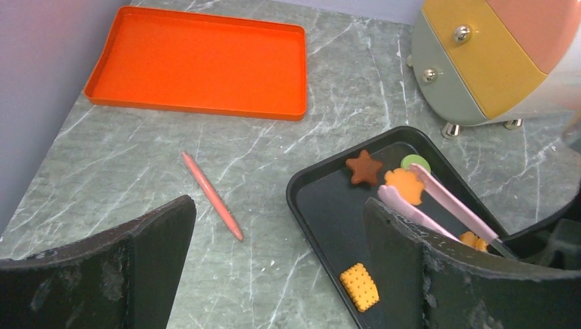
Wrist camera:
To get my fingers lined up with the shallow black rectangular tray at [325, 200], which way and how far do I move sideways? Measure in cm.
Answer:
Right by 5.4 cm.
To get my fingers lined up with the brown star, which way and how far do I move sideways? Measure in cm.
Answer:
Right by 10.8 cm.
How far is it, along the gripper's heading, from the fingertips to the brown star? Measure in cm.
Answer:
Approx. 18.0 cm.
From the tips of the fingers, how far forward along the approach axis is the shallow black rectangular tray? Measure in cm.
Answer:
Approx. 13.8 cm.
